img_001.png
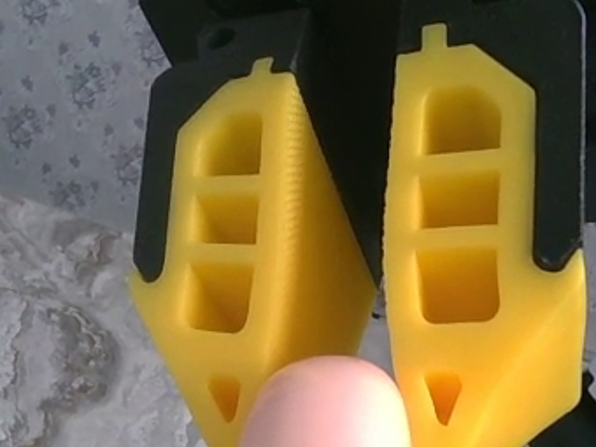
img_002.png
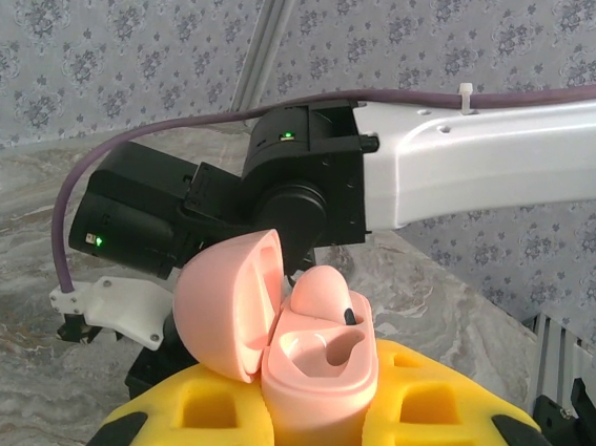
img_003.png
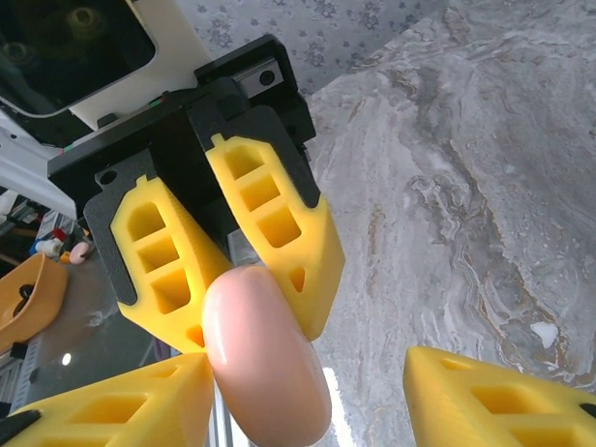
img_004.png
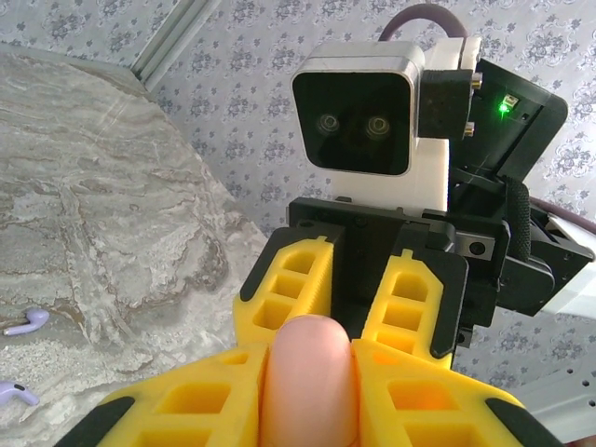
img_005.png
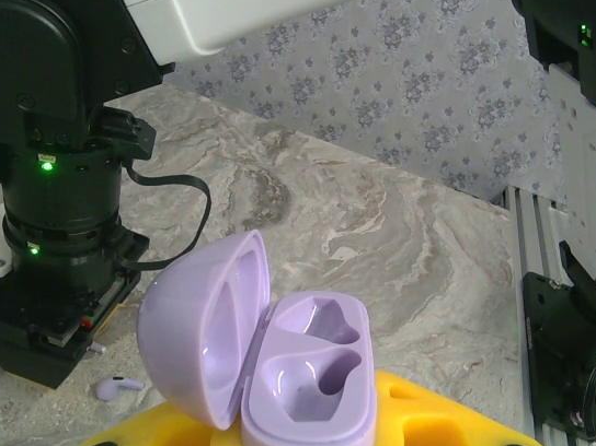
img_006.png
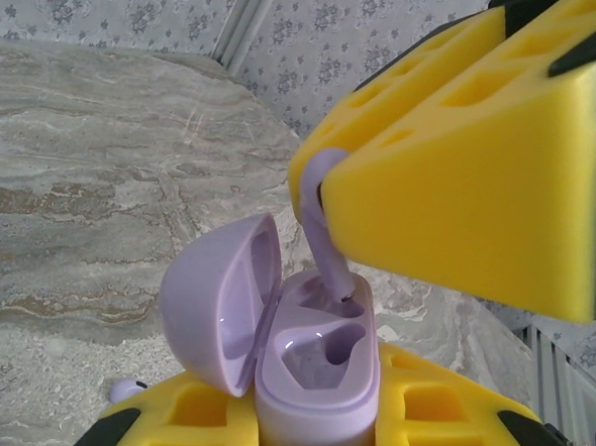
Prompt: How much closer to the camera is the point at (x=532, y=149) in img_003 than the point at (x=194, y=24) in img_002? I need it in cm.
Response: 29.4

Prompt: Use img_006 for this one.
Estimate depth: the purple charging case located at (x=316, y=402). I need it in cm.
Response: 5.7

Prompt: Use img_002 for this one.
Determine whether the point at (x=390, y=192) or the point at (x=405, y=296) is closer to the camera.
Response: point at (x=390, y=192)

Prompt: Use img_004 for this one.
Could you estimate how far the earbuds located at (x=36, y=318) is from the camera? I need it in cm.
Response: 30.3

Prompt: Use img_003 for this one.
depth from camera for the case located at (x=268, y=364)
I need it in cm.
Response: 8.2

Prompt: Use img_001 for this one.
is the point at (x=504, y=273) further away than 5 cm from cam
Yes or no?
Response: yes

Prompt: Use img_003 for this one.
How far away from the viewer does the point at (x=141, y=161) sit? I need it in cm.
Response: 12.3

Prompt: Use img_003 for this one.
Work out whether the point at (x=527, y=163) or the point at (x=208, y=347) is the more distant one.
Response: point at (x=527, y=163)

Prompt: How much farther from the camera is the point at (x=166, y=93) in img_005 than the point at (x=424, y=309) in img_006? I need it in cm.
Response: 18.1

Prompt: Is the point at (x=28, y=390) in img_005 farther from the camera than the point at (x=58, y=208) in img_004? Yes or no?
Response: no

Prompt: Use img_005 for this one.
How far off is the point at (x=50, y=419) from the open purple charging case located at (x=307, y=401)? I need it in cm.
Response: 30.1

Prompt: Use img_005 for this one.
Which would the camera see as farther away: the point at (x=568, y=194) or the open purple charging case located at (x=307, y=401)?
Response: point at (x=568, y=194)

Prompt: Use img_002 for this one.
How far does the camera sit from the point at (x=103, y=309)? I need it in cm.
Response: 28.6

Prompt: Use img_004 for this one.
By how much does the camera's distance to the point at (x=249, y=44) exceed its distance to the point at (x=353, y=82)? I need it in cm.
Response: 57.7

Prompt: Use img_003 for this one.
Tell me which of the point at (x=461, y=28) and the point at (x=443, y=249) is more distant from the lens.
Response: point at (x=461, y=28)

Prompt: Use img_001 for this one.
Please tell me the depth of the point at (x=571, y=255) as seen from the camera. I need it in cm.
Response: 8.5

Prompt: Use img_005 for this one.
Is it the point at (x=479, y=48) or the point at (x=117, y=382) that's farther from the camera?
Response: point at (x=479, y=48)

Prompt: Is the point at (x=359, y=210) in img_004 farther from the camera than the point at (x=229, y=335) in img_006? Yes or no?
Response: yes

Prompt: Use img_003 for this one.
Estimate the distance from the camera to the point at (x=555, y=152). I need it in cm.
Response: 39.0

